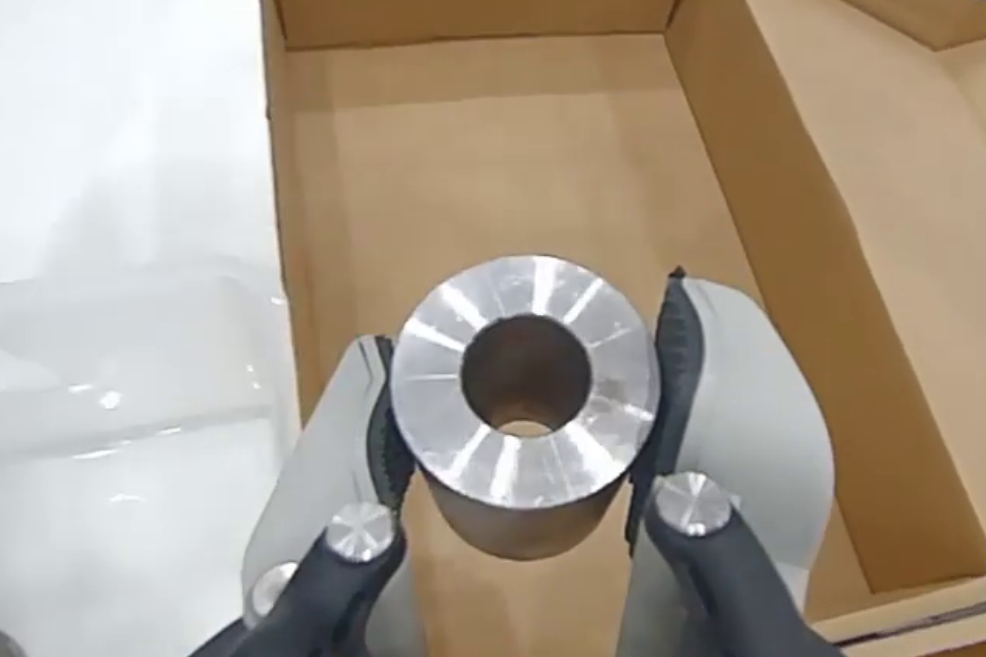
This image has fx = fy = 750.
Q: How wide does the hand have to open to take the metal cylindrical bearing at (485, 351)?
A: approx. 3.9 centimeters
